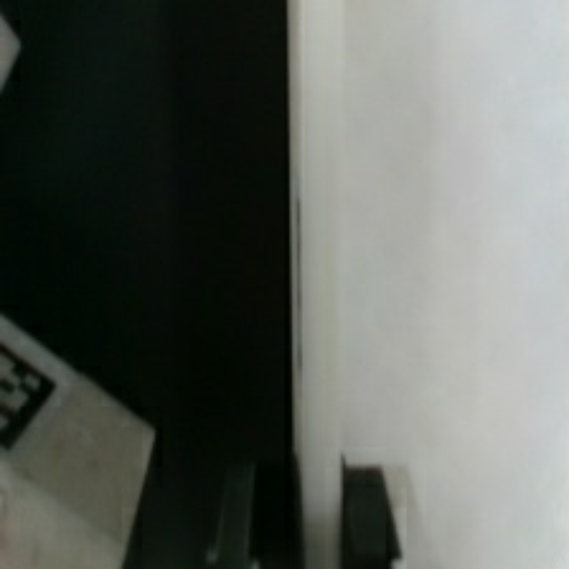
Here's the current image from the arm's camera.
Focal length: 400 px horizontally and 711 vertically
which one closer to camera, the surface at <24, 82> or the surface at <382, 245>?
the surface at <24, 82>
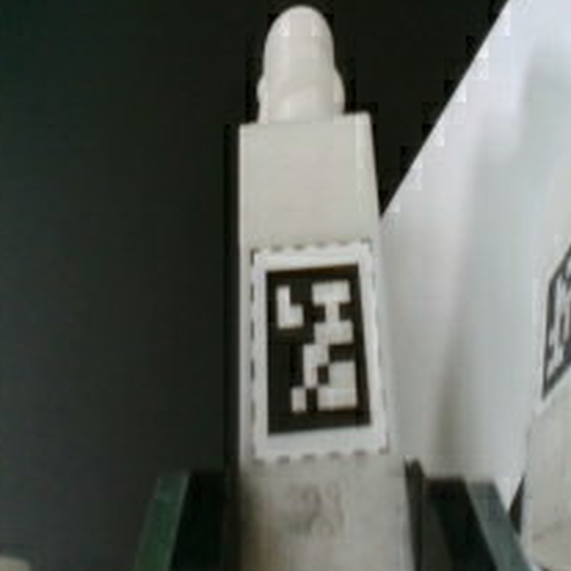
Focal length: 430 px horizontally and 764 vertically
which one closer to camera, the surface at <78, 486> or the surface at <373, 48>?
the surface at <78, 486>
